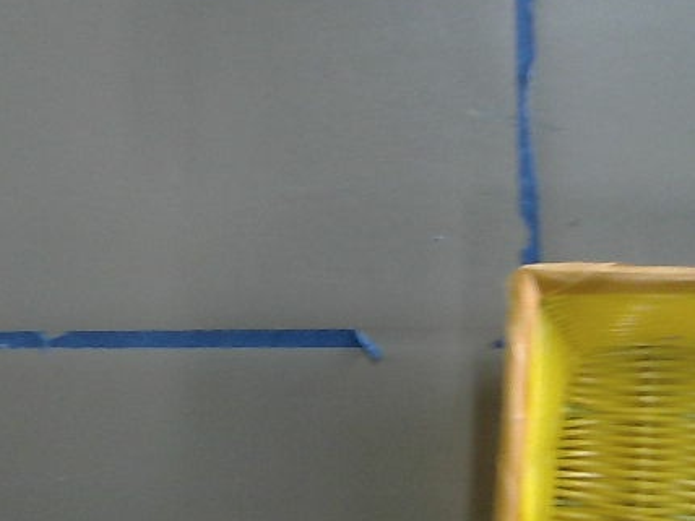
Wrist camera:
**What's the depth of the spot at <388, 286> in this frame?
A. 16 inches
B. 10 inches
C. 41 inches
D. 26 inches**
A

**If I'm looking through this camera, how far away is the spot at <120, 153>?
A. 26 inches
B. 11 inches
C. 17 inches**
C

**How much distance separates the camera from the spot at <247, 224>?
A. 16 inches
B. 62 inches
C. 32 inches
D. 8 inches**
A

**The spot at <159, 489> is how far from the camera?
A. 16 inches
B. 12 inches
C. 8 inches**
A

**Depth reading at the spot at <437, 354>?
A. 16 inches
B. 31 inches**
A

